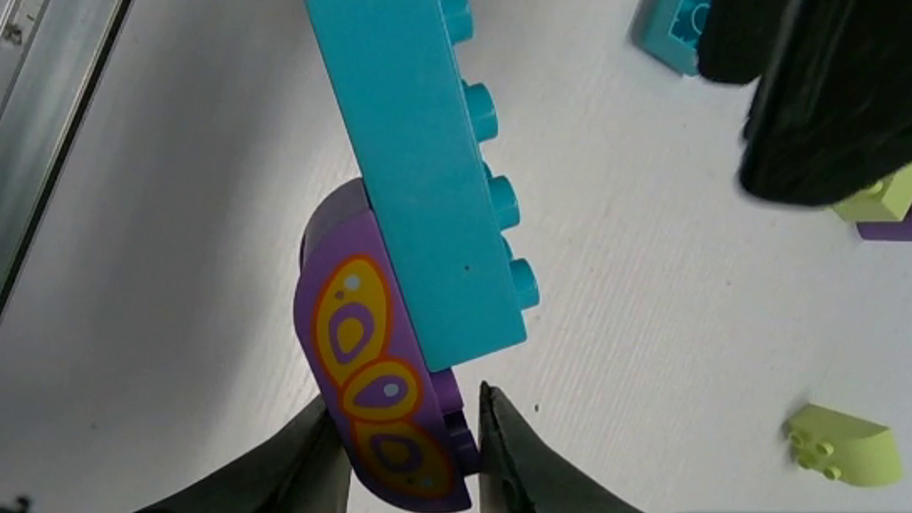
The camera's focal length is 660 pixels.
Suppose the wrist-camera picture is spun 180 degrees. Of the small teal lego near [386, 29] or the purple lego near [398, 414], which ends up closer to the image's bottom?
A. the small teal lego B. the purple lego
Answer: A. the small teal lego
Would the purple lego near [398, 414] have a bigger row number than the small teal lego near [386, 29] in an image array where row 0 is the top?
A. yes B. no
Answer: A. yes
